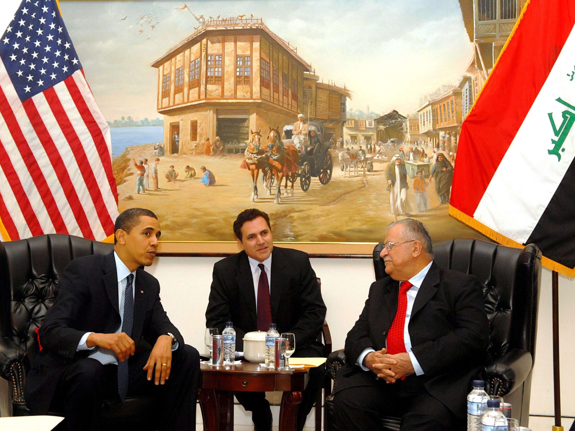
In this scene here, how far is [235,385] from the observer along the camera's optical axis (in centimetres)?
316

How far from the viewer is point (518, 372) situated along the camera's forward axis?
297cm

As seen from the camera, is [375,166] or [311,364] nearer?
[311,364]

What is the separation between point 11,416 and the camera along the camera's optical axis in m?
3.22

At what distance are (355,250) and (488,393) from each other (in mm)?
1728

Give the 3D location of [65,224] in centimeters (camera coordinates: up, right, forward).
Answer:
(-7, -171, 455)

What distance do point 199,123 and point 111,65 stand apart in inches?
34.6

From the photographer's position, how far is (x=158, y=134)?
15.6 feet

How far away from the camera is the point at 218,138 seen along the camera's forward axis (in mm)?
4681

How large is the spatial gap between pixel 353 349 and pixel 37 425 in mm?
1708

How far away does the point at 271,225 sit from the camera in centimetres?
455

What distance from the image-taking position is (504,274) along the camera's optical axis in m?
3.52

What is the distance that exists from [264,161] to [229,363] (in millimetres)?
1764

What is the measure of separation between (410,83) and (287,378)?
2.48m

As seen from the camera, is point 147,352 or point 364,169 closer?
point 147,352

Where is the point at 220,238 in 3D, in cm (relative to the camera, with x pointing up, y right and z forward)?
(-18, -52, 461)

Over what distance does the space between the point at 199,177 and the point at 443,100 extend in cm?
195

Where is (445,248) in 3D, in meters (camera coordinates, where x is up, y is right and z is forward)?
(-0.21, 1.02, 3.79)

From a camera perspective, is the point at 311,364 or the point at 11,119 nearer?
the point at 311,364

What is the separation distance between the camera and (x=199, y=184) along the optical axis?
465cm

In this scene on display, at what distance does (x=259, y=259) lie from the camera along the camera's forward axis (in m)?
4.02
